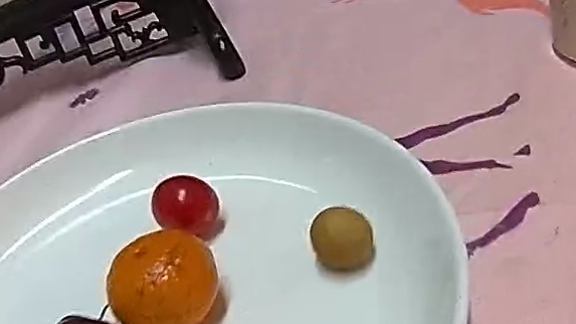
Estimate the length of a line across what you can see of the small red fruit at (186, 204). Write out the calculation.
True span ≈ 3.1 cm
Edge pixels: (153, 194), (220, 214)
Apparent span = sqrt((220 - 153)^2 + (214 - 194)^2) = 70 px
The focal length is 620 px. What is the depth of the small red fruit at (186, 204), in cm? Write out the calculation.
Depth = focal length * true span / apparent span = 620 * 3.1 / 70 = 27.5 cm
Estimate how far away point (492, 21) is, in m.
0.371
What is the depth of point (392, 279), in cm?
22.7
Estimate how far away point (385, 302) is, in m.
0.223
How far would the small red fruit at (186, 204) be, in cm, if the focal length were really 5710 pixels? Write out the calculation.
Depth = focal length * true span / apparent span = 5710 * 3.1 / 70 = 252.9 cm
